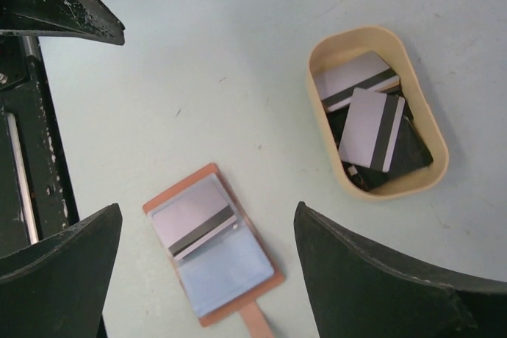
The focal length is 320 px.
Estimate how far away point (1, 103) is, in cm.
46.7
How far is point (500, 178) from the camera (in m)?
0.327
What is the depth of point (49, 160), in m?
0.434
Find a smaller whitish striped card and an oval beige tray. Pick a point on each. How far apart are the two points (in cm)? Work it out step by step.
Smaller whitish striped card: pixel (377, 108), depth: about 34.2 cm
Oval beige tray: pixel (346, 44), depth: about 36.2 cm
Offset in the image plane: about 8.2 cm
Depth offset = 36.2 - 34.2 = 2.0 cm
Distance = sqrt(offset in the image plane^2 + depth offset^2) = sqrt(8.2^2 + 2.0^2) = 8.4 cm
